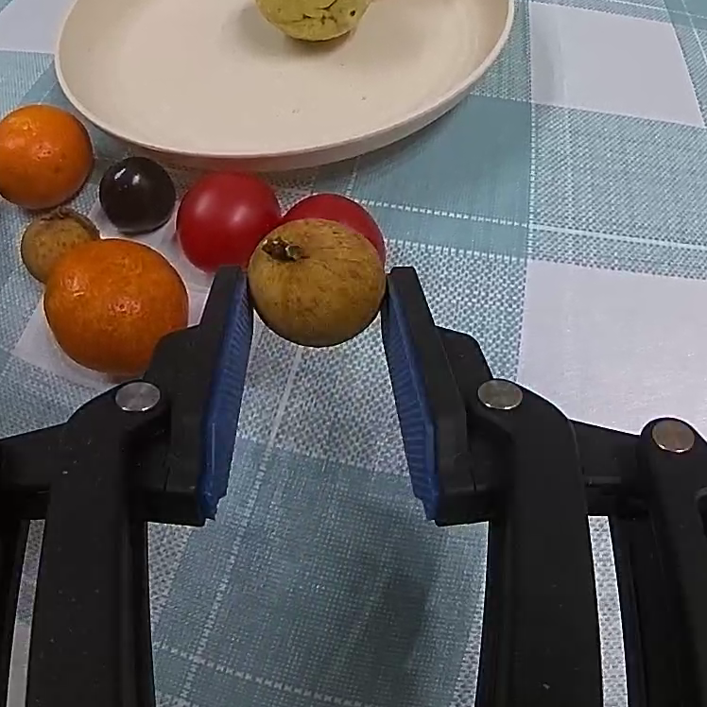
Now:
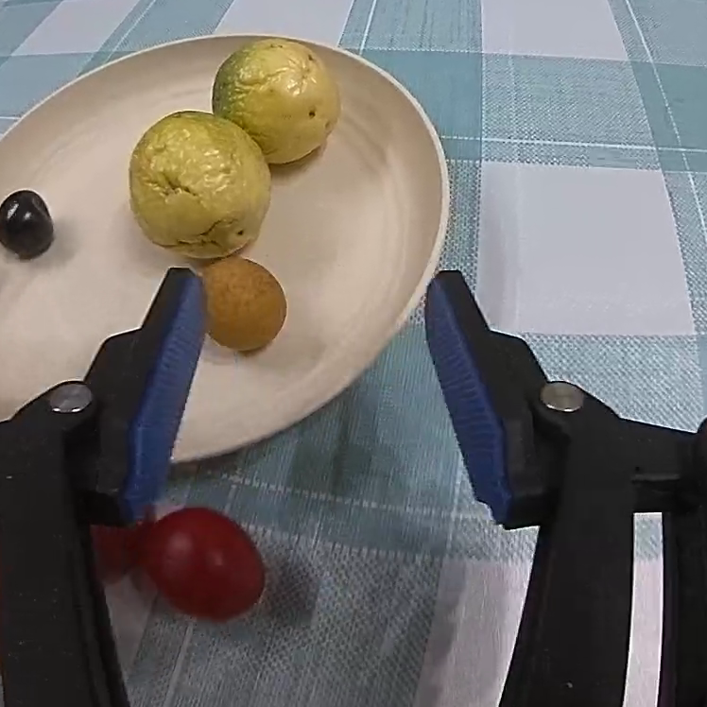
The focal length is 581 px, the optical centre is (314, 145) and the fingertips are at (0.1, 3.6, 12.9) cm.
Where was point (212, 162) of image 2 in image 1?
out of view
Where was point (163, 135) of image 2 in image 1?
out of view
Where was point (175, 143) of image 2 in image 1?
out of view
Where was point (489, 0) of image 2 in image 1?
out of view
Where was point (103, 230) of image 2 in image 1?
[213, 33]
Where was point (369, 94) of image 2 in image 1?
out of view
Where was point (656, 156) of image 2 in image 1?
[667, 14]
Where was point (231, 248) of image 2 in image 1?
[343, 27]
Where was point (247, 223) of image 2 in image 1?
[359, 5]
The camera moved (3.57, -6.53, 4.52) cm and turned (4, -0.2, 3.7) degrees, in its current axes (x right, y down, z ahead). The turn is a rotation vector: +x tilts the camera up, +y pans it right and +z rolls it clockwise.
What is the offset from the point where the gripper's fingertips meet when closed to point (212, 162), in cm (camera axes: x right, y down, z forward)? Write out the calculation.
Match in image 1: out of view, so can't triangulate
Depth by eye ≈ 17.6 cm
Right of the camera = (x - centre x) * depth / focal length = (212 - 314) * 17.6 / 581 = -3.1 cm
Down from the camera = (y - centre y) * depth / focal length = (162 - 145) * 17.6 / 581 = 0.5 cm
From the fingertips = (right, down, depth) - fingertips = (-3.1, 0.5, 17.6) - (0.1, 3.6, 12.9) = (-3.2, -3.1, 4.7) cm
If I closed now, would that point be between the fingertips? no
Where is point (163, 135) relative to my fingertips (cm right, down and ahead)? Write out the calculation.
Match in image 1: out of view, so can't triangulate
Depth by eye ≈ 18.2 cm
Right of the camera = (x - centre x) * depth / focal length = (163 - 314) * 18.2 / 581 = -4.7 cm
Down from the camera = (y - centre y) * depth / focal length = (135 - 145) * 18.2 / 581 = -0.3 cm
From the fingertips = (right, down, depth) - fingertips = (-4.7, -0.3, 18.2) - (0.1, 3.6, 12.9) = (-4.8, -3.9, 5.3) cm
If I closed now, would that point be between the fingertips? no
